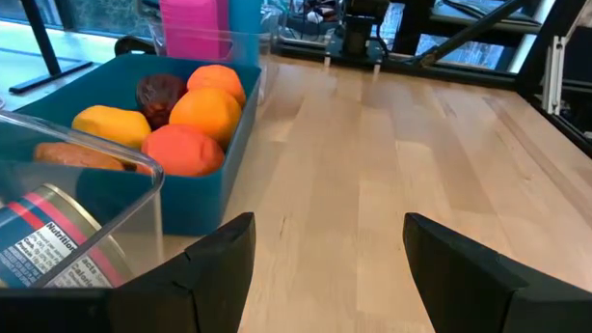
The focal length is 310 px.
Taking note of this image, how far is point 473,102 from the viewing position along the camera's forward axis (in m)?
0.61

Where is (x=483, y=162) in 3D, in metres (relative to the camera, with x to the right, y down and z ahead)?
(0.269, -0.005, 0.444)

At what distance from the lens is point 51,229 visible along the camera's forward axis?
159 mm

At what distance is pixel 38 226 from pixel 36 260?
0.02 metres

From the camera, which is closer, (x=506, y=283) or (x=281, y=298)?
(x=506, y=283)

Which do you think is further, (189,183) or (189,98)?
(189,98)

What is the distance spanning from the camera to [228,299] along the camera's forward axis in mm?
78

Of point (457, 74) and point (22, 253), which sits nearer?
point (22, 253)

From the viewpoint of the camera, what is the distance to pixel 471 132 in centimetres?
51.3

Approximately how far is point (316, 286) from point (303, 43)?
2.236 ft

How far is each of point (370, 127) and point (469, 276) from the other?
0.44 metres

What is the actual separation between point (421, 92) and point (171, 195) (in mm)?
545

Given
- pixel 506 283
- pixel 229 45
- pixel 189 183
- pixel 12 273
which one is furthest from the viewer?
pixel 229 45

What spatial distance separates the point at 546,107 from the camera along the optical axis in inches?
25.40

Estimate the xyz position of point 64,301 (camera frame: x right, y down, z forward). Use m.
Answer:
(-0.027, 0.016, 0.036)

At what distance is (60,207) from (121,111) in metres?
0.18

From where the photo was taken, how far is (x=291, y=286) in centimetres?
25.5

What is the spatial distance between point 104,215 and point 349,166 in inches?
10.72

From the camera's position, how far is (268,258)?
276mm

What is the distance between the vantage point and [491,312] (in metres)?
0.06

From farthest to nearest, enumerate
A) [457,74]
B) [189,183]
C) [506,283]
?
[457,74] > [189,183] > [506,283]

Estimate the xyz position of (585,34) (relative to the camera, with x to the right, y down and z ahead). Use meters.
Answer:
(0.640, -0.292, 0.687)

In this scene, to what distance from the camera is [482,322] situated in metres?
0.07
